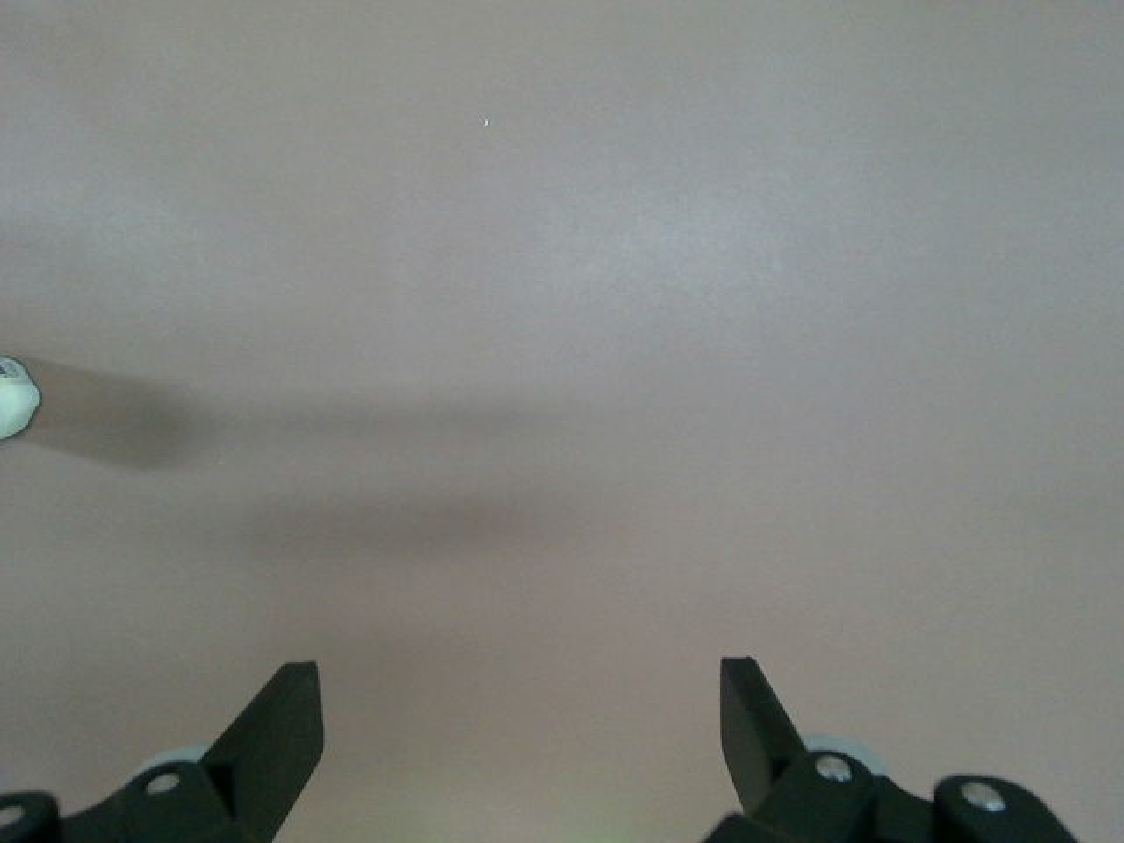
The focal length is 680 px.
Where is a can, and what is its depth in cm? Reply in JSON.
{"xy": [11, 399], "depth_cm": 55.5}
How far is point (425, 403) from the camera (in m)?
0.591
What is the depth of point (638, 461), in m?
0.601
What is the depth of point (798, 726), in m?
0.646
